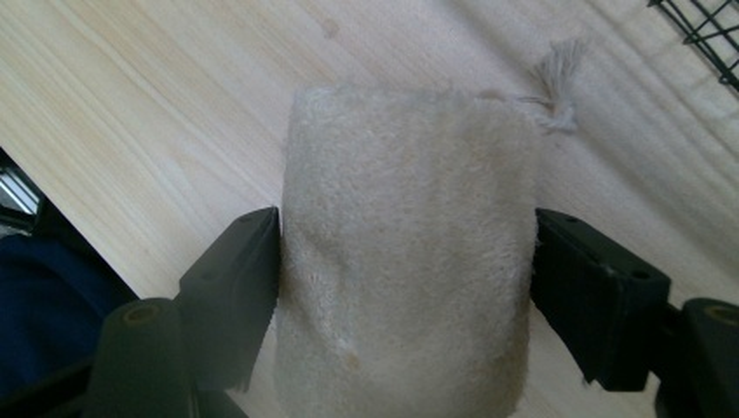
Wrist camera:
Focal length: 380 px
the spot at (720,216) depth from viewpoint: 10.3 cm
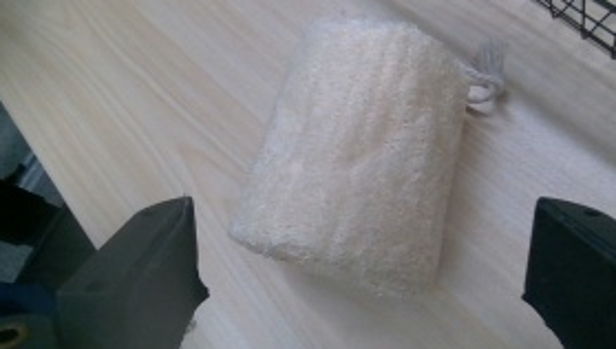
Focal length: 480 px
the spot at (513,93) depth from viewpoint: 17.4 cm
